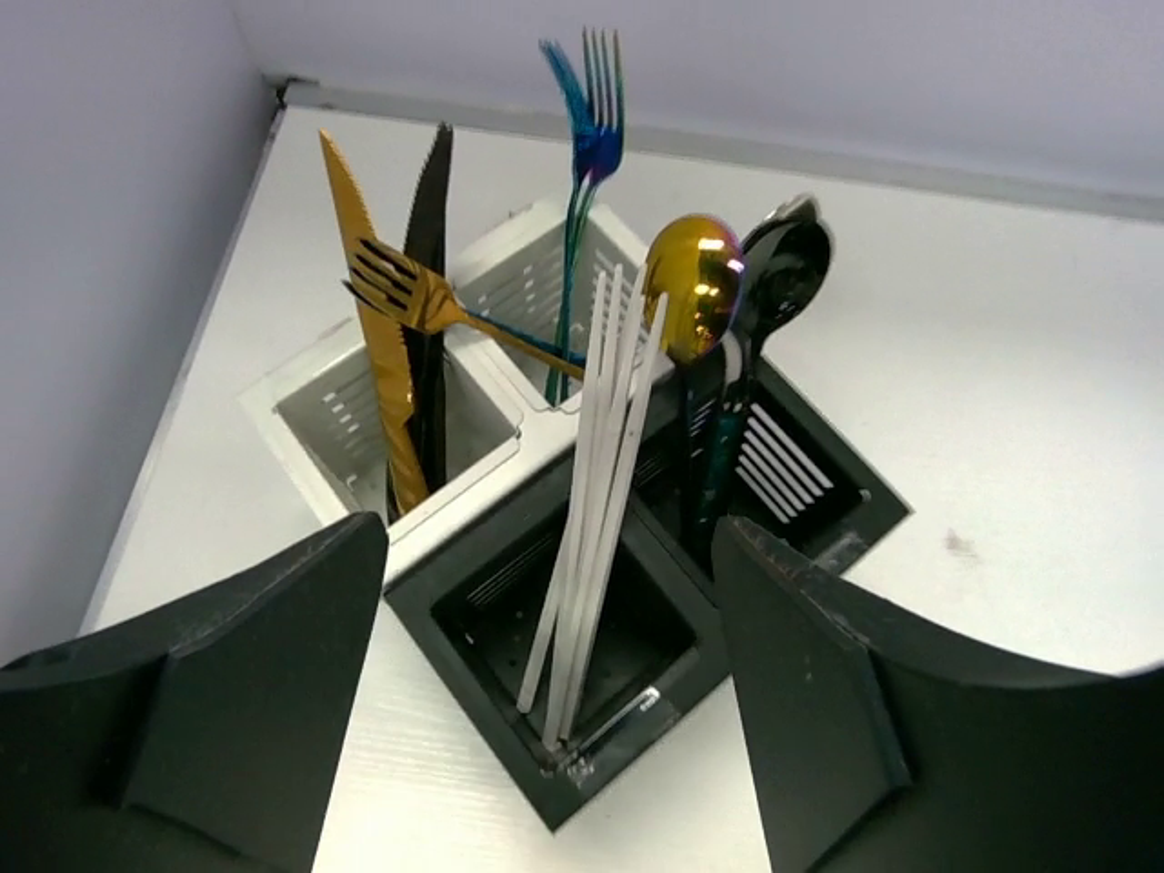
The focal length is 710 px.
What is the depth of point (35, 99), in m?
0.347
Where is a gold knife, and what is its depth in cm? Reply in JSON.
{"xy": [391, 379], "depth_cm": 31.0}
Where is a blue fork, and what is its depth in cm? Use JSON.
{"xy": [586, 110], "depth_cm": 31.0}
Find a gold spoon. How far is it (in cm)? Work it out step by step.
Pixel: (692, 291)
Opposite edges: (673, 356), (706, 215)
Size in pixels = sqrt((706 - 673)^2 + (356 - 215)^2) = 145 px
True size ≈ 5.5 cm
Depth = focal length * true size / size in pixels = 710 * 5.5 / 145 = 26.9 cm
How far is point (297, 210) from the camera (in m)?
0.490
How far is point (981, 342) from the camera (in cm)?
46.1
